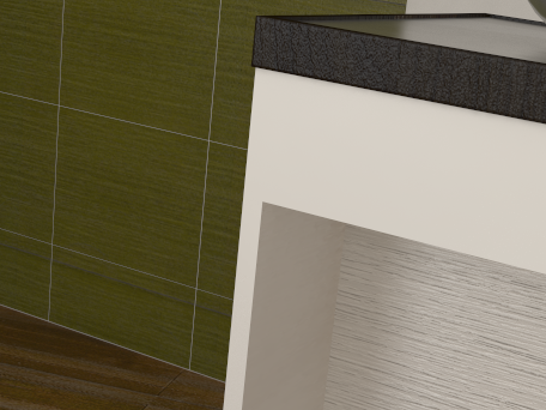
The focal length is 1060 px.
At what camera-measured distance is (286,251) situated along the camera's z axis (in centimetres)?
122

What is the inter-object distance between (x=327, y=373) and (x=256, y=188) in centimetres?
35

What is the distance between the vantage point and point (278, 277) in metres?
1.22

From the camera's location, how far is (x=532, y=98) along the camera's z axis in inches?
38.1

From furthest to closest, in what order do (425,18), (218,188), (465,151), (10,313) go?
1. (10,313)
2. (218,188)
3. (425,18)
4. (465,151)

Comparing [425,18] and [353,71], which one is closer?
[353,71]

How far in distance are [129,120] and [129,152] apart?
0.29 feet

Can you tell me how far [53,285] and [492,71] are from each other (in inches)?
95.5

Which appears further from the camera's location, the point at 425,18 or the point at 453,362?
the point at 425,18

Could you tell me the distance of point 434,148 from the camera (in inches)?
40.7

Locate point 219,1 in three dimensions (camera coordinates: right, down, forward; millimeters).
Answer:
(-134, -519, 2749)

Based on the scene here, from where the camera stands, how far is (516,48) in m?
1.14

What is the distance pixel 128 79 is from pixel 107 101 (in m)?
0.10

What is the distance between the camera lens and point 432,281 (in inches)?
50.6

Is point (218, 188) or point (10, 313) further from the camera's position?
point (10, 313)

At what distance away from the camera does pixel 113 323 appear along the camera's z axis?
312cm

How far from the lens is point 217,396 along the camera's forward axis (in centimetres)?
286

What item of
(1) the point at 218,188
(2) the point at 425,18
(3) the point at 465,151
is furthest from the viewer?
(1) the point at 218,188

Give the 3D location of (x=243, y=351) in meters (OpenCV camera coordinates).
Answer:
(-0.03, 0.17, 1.20)

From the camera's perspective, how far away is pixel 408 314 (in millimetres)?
1311

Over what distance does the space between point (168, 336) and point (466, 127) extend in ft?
6.93

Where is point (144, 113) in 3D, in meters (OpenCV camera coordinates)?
(-0.35, -0.25, 2.94)

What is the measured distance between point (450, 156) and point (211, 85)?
1828 mm
